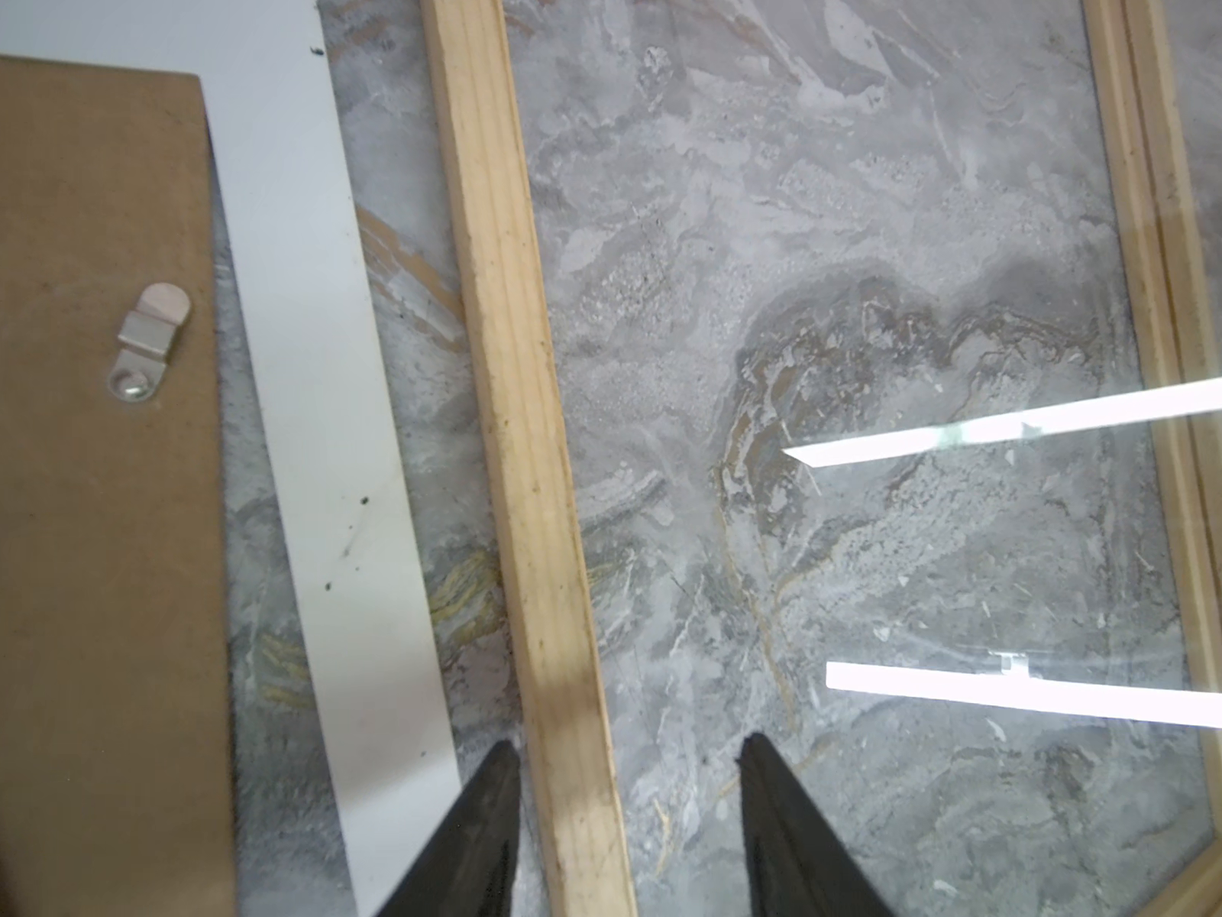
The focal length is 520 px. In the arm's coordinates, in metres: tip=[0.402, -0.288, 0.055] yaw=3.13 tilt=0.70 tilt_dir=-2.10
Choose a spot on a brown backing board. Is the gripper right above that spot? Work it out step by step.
Brown backing board: at (53, 475)
Spot straight below the gripper: (587, 729)
Error right in the picture ≈ -0.100 m
Error up in the picture ≈ 0.050 m
Picture right, in the arm's axes = (cos(yaw), sin(yaw)) = (cos(3.13), sin(3.13)) = (-1.000, 0.012)
Picture up, in the arm's axes = (-sin(yaw), cos(yaw)) = (-0.012, -1.000)
Move = error right × picture right + error up × picture up = -0.100 × (-1.000, 0.012) + 0.050 × (-0.012, -1.000) = (0.099, -0.051) m
Target = tip + move = (0.402, -0.288) + (0.099, -0.051) = (0.501, -0.339) m
Length of the move = √(0.099² + (-0.051)²) = 0.111 m
Lined up (within 0.02 m)? 0.111 ≥ 0.02, so no
